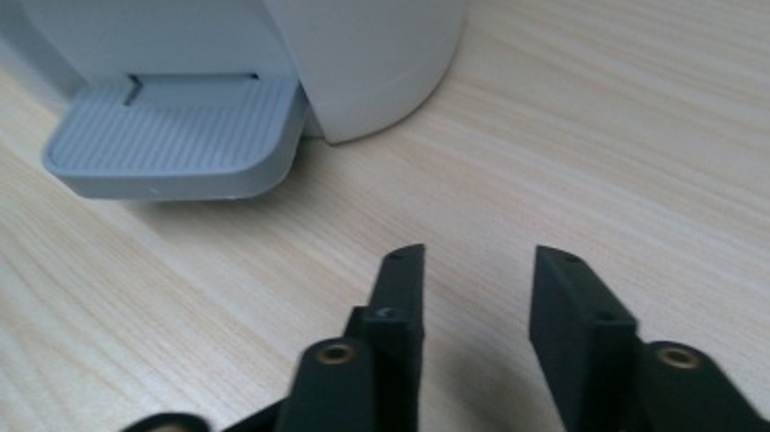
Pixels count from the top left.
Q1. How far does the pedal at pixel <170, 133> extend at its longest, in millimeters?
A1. 69 mm

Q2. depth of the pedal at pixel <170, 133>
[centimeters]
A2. 12.7 cm

